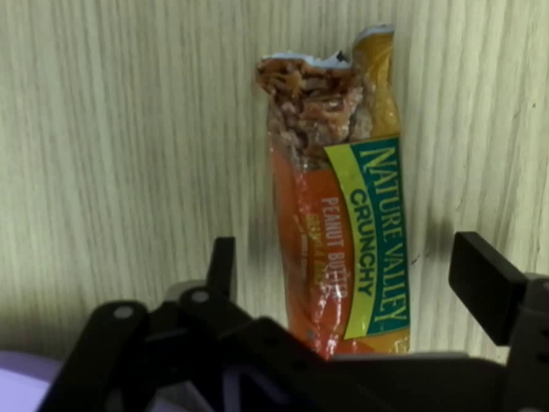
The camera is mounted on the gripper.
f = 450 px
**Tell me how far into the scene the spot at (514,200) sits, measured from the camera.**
17.4 cm.

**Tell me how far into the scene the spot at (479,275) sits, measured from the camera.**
14.4 cm.

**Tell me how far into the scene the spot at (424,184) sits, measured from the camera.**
17.2 cm.

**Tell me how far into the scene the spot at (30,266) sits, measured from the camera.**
17.5 cm.

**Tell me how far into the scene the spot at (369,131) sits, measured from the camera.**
14.2 cm.

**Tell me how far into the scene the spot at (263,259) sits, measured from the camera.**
17.7 cm.

